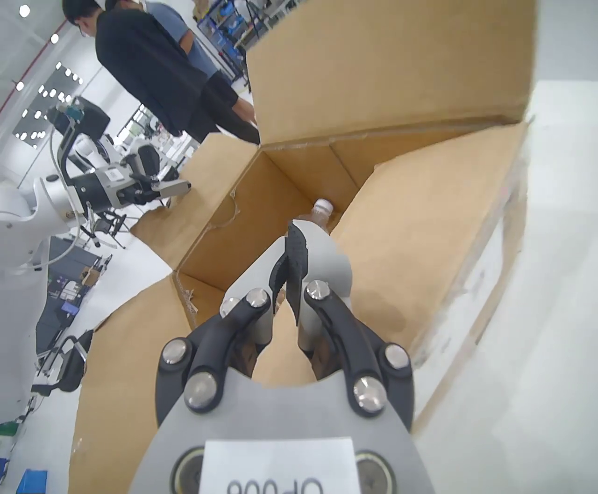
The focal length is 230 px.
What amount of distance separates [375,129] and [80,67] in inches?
274.45

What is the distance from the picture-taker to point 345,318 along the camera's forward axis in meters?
0.075

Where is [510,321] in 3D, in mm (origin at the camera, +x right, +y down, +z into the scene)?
(198, 72, 184)

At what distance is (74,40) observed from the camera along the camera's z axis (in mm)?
4087

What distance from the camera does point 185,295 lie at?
255mm

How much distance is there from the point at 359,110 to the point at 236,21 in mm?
4939

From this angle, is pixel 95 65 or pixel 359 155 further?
pixel 95 65

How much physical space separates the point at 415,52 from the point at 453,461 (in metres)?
0.312

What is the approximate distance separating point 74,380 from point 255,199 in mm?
2123

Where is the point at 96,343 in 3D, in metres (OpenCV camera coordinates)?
(-0.204, 0.109, 0.230)

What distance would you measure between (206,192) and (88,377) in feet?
0.826

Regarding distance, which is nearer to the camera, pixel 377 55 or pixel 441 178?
pixel 441 178

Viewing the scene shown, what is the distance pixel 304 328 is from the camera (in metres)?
0.088

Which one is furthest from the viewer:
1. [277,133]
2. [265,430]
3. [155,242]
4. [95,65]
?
[95,65]

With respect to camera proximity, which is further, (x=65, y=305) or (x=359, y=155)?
(x=65, y=305)

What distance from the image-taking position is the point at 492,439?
0.511 feet

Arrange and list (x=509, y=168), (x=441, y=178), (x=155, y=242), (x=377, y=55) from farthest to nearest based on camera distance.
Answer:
(x=155, y=242) → (x=377, y=55) → (x=441, y=178) → (x=509, y=168)

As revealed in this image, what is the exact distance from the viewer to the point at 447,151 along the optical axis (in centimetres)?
14.1

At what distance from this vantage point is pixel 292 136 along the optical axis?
0.904 ft

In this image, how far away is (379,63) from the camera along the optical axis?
0.160m

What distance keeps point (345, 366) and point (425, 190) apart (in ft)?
0.413

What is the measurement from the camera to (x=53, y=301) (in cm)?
328.0

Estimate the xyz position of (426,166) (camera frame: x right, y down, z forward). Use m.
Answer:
(0.095, -0.051, 0.150)
